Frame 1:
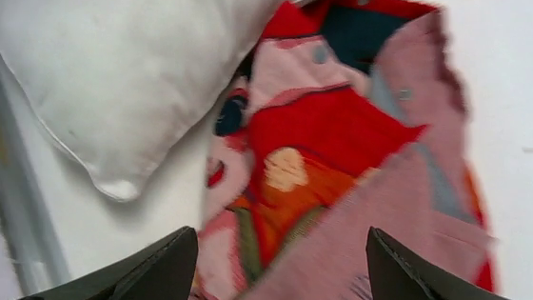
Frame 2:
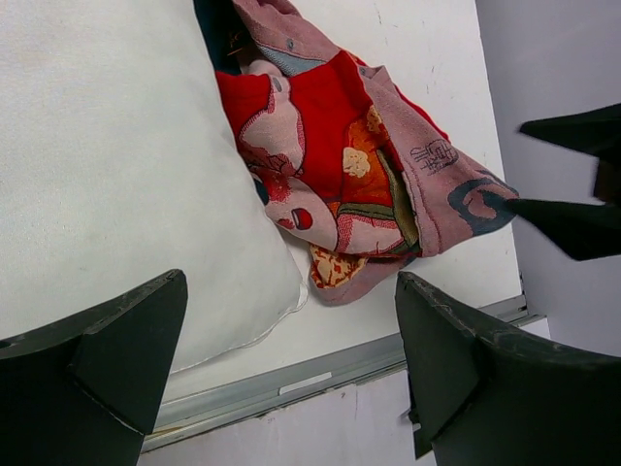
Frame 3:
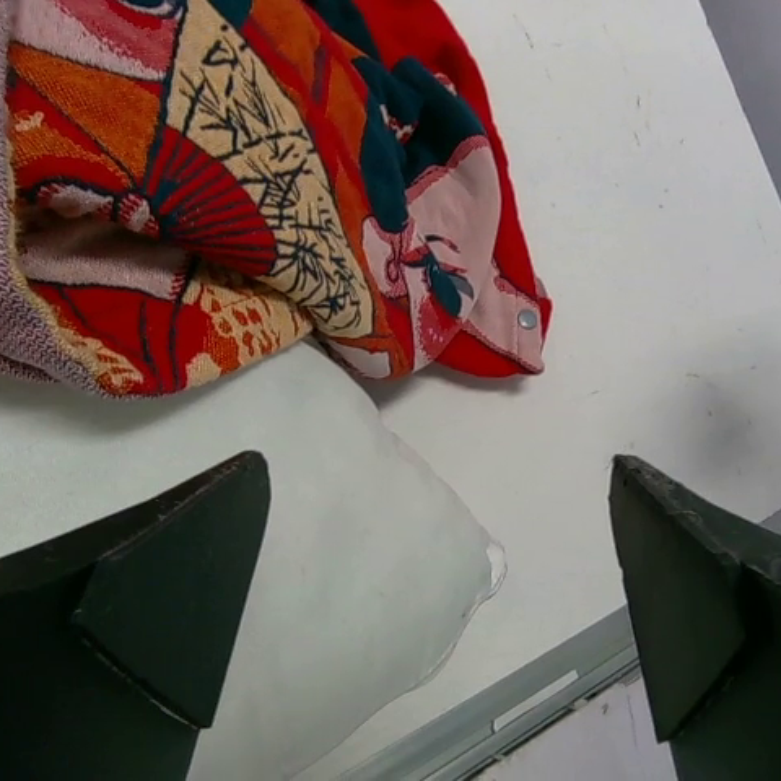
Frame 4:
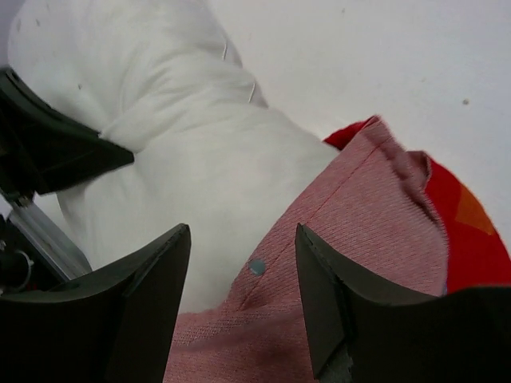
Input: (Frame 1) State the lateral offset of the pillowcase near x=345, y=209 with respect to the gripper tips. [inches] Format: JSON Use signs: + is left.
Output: {"left_in": -1.6}
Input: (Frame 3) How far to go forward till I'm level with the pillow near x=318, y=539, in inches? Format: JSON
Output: {"estimate_in": 1.0}
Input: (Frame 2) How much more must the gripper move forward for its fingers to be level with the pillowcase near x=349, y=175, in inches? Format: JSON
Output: {"estimate_in": 8.3}
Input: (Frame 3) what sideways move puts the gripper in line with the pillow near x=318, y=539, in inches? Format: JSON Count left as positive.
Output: {"left_in": 1.8}
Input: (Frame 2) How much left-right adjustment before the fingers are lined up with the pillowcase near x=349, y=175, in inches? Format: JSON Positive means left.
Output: {"left_in": -2.0}
